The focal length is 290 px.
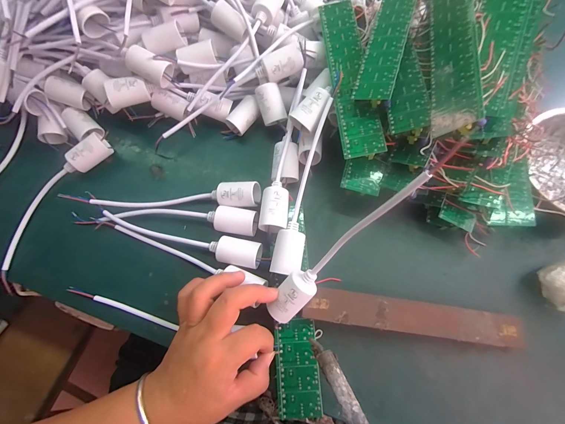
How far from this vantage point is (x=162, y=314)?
29.7 cm

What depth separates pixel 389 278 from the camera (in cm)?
30.1

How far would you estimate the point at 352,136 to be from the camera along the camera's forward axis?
0.276 m

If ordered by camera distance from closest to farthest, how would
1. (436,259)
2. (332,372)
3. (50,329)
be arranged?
(332,372), (436,259), (50,329)

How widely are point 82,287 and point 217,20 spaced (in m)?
0.336

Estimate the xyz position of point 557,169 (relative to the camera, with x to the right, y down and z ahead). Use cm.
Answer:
(31.5, -4.9, 32.9)

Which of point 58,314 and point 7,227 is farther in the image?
point 58,314

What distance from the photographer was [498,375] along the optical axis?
0.898ft

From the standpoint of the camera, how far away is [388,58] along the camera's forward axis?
0.275 m

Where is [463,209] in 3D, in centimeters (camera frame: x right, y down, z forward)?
(18.7, -0.2, 29.6)

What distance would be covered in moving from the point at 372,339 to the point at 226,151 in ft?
0.875

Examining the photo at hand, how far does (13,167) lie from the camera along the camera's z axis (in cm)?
35.6

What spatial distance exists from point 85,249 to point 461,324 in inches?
15.59

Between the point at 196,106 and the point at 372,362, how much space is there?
33.4cm

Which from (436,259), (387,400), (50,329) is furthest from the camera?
(50,329)

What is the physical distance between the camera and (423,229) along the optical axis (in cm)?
32.0

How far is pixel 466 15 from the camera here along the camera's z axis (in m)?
0.251

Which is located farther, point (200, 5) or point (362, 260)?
point (200, 5)

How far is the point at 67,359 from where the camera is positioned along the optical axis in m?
0.535

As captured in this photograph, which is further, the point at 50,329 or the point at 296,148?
the point at 50,329

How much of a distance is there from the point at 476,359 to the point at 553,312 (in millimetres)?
91

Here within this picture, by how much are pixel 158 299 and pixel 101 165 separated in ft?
0.604

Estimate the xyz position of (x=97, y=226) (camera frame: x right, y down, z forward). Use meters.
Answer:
(-0.209, 0.017, 0.324)
